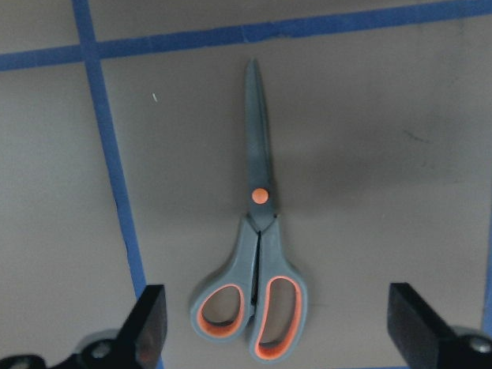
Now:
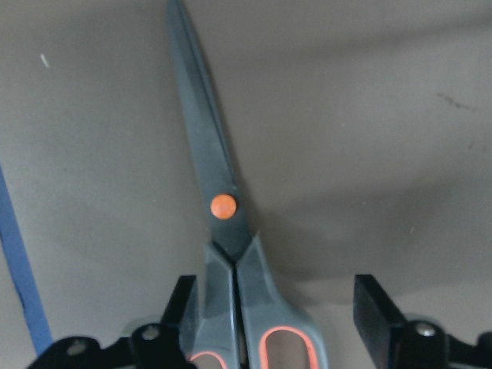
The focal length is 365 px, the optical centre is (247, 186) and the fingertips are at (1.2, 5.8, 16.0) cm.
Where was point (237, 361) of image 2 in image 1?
[250, 293]
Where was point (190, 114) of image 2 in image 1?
[250, 138]
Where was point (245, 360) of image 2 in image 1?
[254, 295]
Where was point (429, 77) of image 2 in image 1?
[397, 120]
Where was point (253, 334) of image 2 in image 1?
[263, 278]
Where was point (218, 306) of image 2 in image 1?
[245, 257]
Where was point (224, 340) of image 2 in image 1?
[245, 279]
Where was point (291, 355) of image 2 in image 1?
[285, 294]
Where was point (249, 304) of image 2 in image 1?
[265, 260]
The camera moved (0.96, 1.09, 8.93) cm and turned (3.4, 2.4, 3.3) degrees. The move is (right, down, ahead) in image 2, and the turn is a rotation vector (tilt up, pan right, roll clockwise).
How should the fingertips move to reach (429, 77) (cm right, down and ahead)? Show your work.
In image 1: (397, 120)
Lens distortion: small
With the camera's turn undone = (397, 120) rotated by (-3.4, -2.4, -3.3) degrees = (375, 135)
Disparity in y = 135 - 77 = 58 px
Pixels from centre = 135 - 186 = -51 px
Depth = (focal length * move down - pixels from centre * move ahead) / disparity = (365 * 1.09 - (-51) * 8.93) / 58 = (397.85 - (-455.43)) / 58 = 853.28 / 58 = 14.7 cm
Right of the camera = (x - centre x) * depth / focal length = (429 - 247) * 14.7 / 365 = 7.3 cm
Down from the camera = (y - centre y) * depth / focal length = (77 - 186) * 14.7 / 365 = -4.4 cm
Offset = (right, down, depth) - fingertips = (7.3, -4.4, 14.7) - (1.2, 5.8, 16.0) = (6.1, -10.2, -1.3) cm
Is that point where the fingertips would close? no
